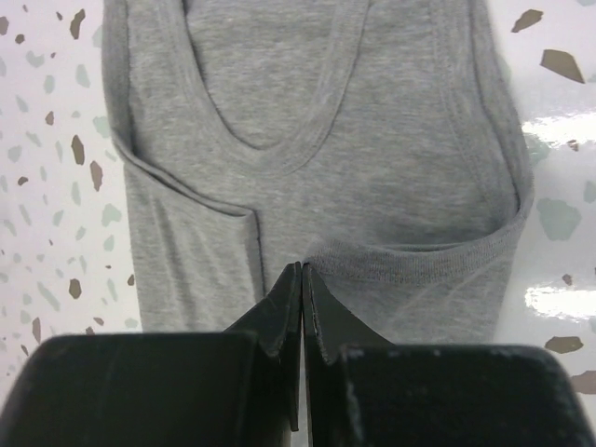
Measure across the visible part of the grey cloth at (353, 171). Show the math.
True size ≈ 22.0 cm
Endpoints: (125, 171), (530, 171)
Size in the image = 530 - 125 = 405 px
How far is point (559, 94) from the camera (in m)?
0.143
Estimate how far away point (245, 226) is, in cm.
20.2
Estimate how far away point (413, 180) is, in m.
0.171
